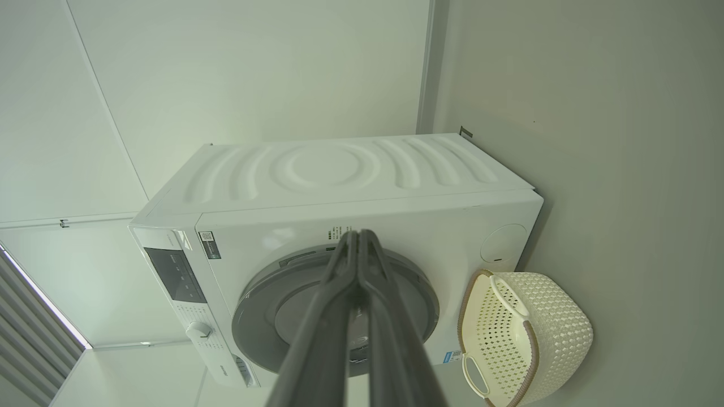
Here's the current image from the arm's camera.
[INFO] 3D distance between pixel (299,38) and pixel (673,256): 79.5cm
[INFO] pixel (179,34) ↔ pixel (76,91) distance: 31.6cm
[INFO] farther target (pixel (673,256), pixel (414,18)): pixel (414,18)
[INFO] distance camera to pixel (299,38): 69.7cm
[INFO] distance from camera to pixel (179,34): 65.0cm
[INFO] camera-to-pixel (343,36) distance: 71.0cm
